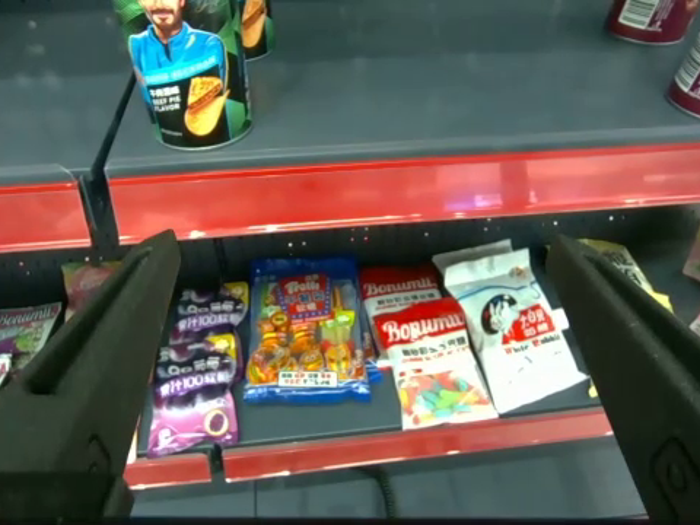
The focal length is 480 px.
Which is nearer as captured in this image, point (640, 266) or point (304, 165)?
point (304, 165)

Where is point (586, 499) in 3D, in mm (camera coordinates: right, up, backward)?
(457, -459, -942)

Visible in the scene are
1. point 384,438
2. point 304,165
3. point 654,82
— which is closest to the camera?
point 304,165

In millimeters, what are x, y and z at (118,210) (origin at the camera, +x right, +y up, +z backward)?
(-138, 31, -283)

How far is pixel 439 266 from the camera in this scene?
30.44 inches

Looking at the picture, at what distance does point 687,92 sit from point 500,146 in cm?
15.3

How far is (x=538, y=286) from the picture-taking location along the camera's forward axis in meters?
0.775

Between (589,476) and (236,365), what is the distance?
2.507 ft

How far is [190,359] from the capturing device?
65.1 cm

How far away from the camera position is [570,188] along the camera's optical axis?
0.315 meters

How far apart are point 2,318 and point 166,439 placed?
1.159 ft

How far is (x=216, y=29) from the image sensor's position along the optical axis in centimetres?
26.0

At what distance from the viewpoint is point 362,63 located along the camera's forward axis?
1.289 feet

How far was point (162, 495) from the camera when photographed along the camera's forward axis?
899 millimetres

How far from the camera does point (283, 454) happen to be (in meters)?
0.585

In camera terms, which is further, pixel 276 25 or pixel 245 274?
pixel 245 274

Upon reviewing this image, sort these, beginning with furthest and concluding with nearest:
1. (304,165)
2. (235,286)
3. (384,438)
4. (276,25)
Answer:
(235,286) > (384,438) > (276,25) > (304,165)

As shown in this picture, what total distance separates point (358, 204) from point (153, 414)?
45.3cm

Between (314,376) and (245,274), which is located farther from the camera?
(245,274)

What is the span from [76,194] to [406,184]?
0.649 feet

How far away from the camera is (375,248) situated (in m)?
0.780

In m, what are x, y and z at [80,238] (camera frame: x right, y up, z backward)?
(-0.166, 0.015, -0.290)

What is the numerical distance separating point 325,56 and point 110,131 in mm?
185
